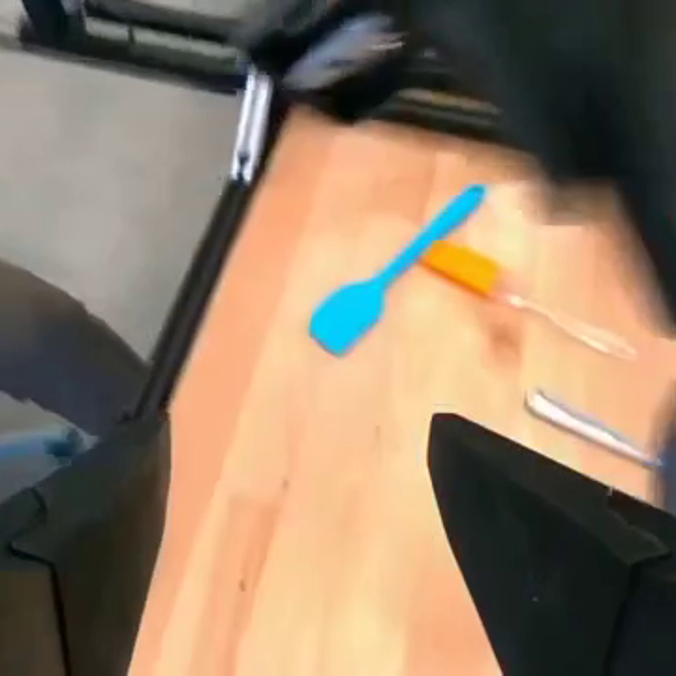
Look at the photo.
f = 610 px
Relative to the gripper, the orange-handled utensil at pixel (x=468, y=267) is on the right.
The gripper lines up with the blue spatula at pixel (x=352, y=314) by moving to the right.
